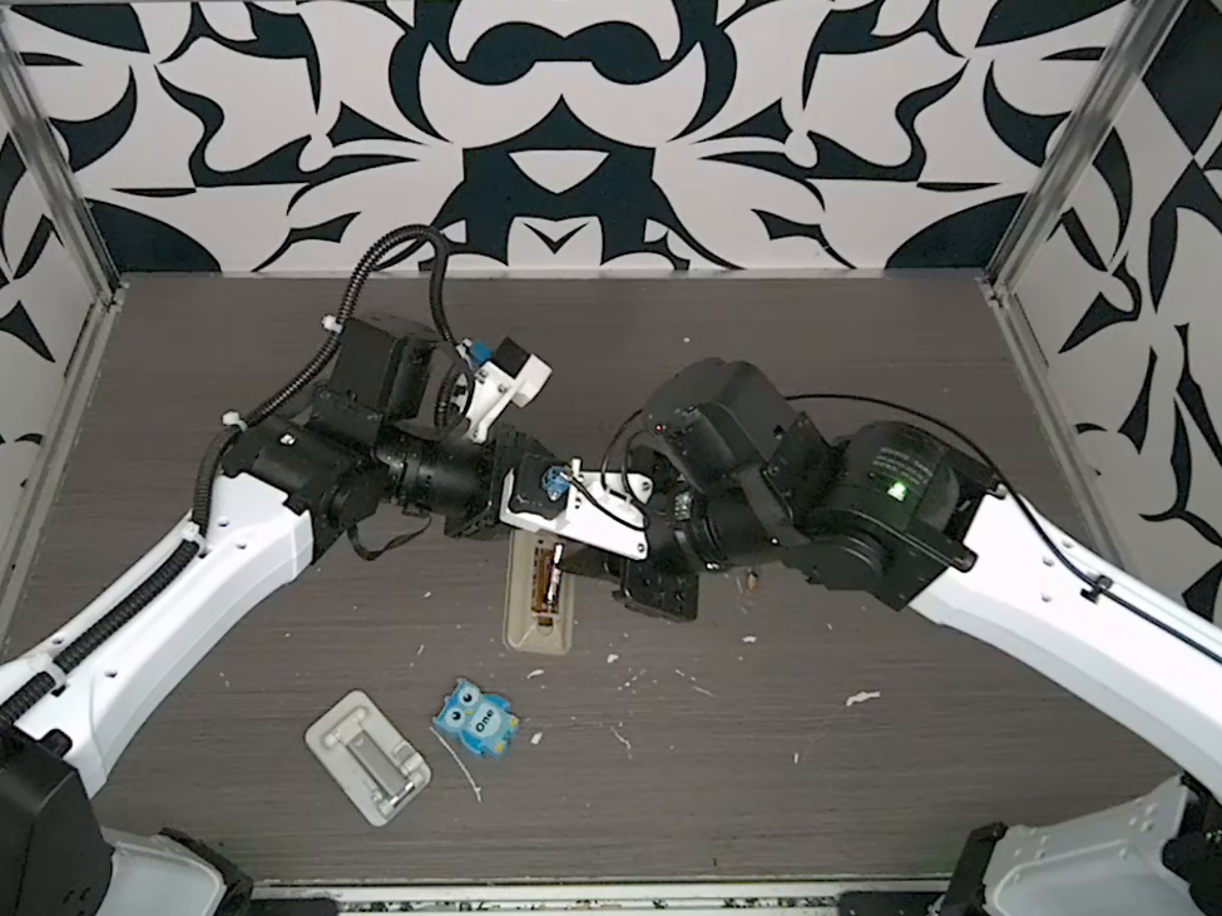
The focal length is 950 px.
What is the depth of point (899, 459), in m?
0.47
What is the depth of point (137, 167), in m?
1.14
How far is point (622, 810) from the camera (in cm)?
82.7
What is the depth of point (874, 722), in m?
0.88
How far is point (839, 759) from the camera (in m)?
0.85
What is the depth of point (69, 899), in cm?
44.9
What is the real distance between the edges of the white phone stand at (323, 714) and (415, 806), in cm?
11.5
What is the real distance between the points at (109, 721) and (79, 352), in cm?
87.6
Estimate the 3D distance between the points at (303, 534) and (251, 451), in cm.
6.0
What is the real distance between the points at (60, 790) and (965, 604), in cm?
41.6
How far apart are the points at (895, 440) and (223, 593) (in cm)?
35.6
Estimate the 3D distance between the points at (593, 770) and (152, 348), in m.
0.74
